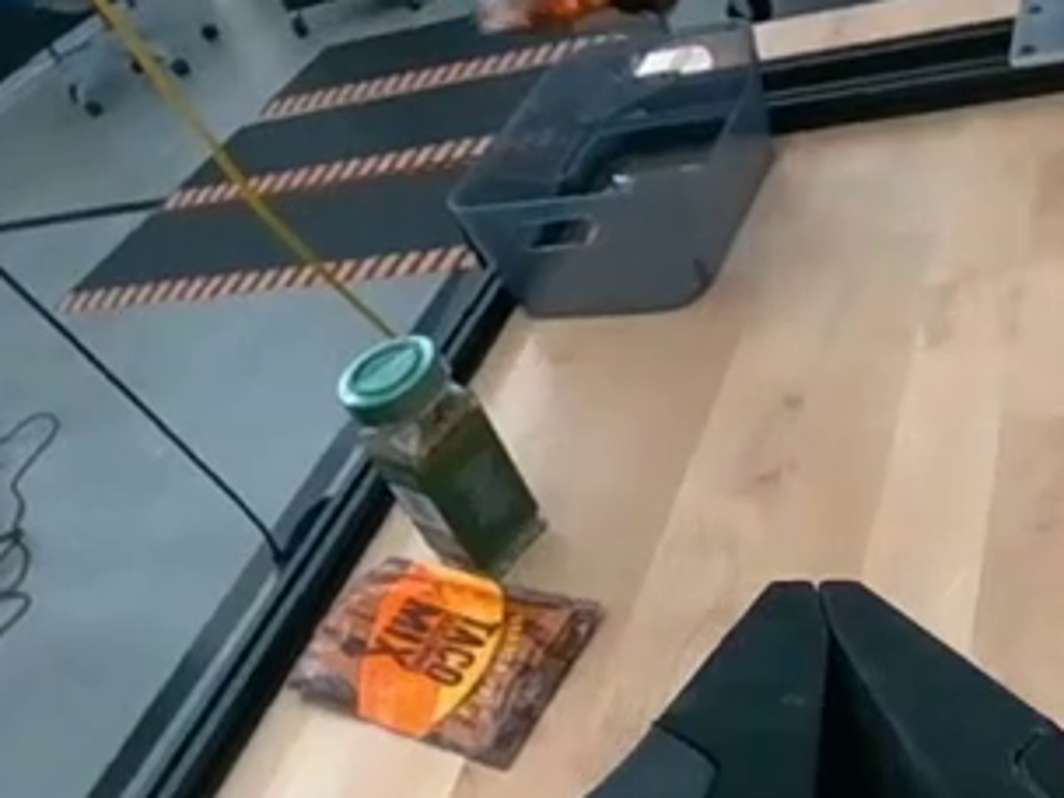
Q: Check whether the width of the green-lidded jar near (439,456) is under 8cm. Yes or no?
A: yes
